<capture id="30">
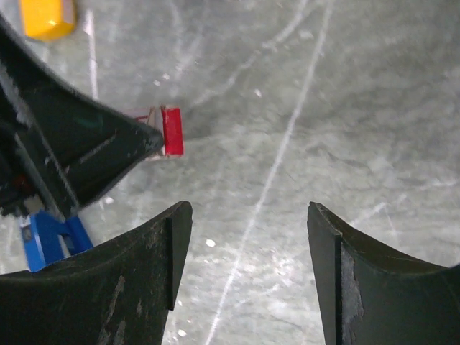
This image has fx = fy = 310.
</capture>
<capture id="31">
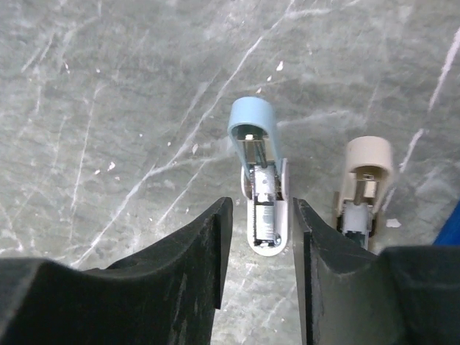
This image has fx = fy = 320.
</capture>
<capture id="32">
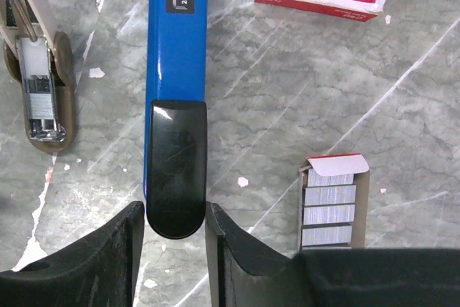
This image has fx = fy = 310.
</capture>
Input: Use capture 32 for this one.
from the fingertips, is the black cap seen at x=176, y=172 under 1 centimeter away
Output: no
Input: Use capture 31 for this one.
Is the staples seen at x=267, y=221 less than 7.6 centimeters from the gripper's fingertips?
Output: yes
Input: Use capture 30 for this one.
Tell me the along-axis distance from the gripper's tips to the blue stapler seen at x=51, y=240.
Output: 5.0 centimeters
